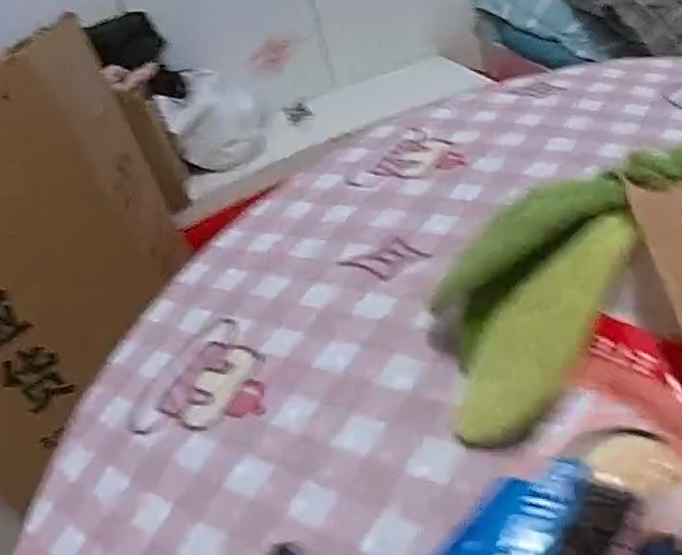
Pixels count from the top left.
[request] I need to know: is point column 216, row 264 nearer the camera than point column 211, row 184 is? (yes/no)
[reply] yes
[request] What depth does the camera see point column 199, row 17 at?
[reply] Its depth is about 1.243 meters.
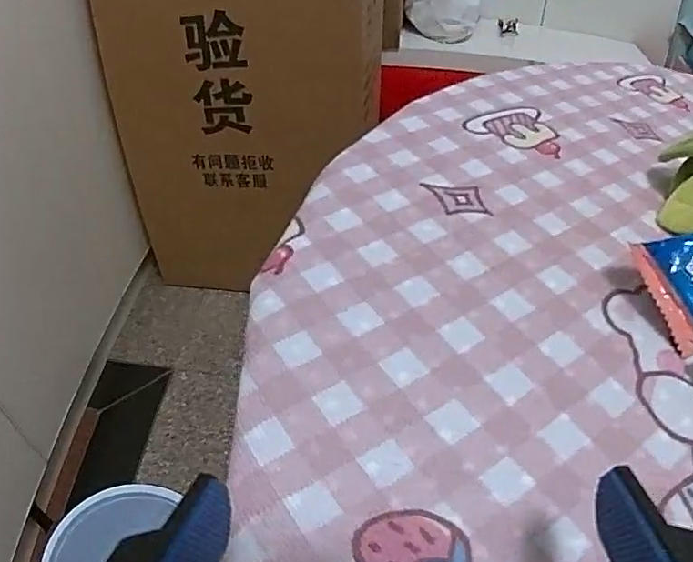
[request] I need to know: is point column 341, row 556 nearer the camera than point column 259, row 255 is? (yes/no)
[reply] yes
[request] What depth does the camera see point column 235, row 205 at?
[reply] Its depth is about 1.027 meters.
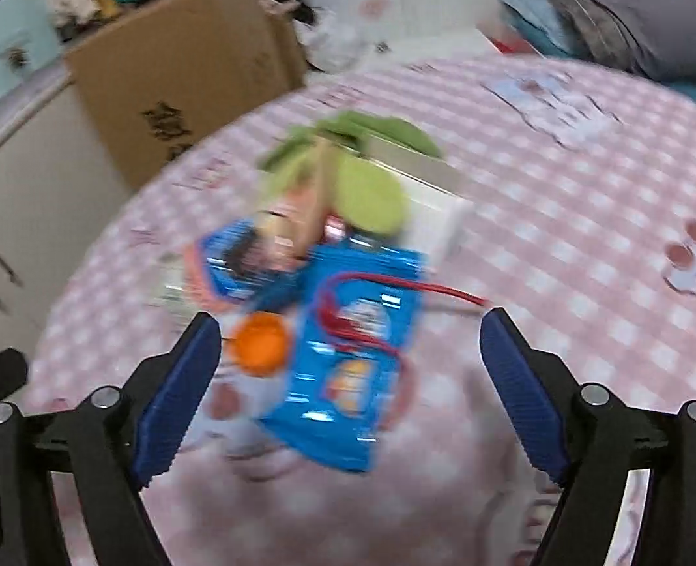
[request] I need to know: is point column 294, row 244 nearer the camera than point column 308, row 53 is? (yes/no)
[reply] yes
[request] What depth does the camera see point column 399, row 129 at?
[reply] Its depth is about 0.215 meters.
